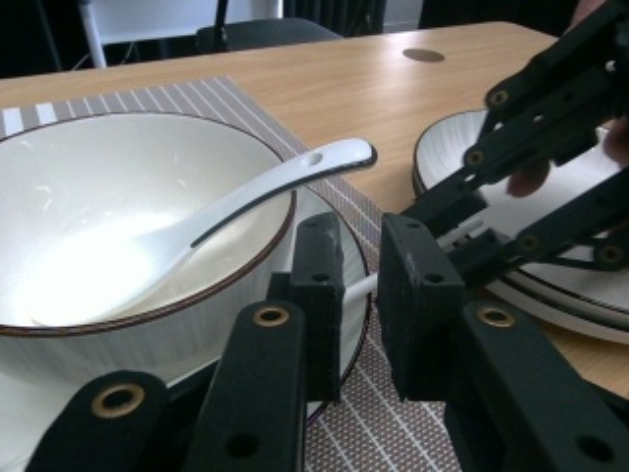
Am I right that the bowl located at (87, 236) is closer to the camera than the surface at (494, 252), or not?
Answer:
no
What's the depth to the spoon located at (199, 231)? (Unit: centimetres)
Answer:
14.8 centimetres
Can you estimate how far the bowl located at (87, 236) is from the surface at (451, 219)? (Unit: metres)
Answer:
0.144 metres
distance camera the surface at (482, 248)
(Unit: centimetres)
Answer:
14.8 centimetres
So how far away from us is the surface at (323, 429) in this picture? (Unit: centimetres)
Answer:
15.6 centimetres
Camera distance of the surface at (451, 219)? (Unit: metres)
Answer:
0.162 metres
